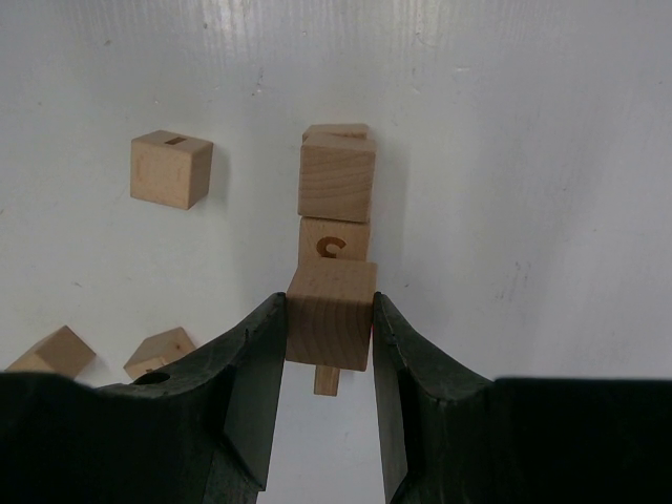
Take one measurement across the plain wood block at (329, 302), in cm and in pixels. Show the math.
Actual size ≈ 3.9 cm
Endpoints: (322, 364), (334, 260)
Size in pixels = √((334 − 322)² + (364 − 260)²) = 105 px
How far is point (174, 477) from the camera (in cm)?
6.1
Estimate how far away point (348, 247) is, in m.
0.18
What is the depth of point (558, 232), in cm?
23.4
